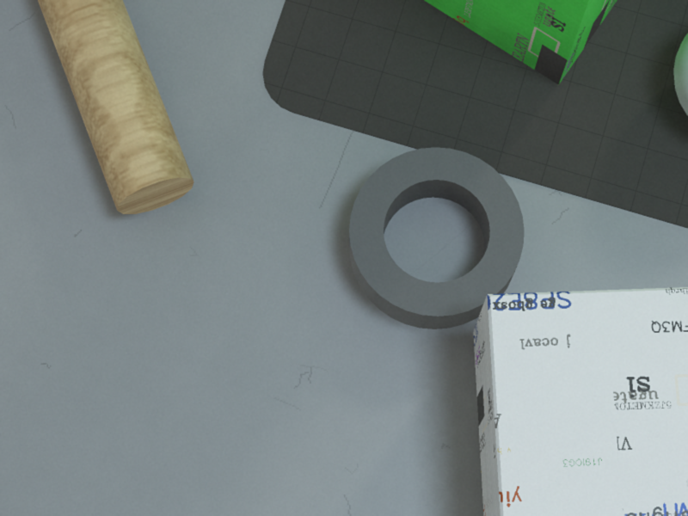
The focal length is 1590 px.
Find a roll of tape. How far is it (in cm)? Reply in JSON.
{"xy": [457, 187], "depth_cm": 48.3}
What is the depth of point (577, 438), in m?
0.427
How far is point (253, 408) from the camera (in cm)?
48.3
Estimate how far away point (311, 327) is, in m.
0.489
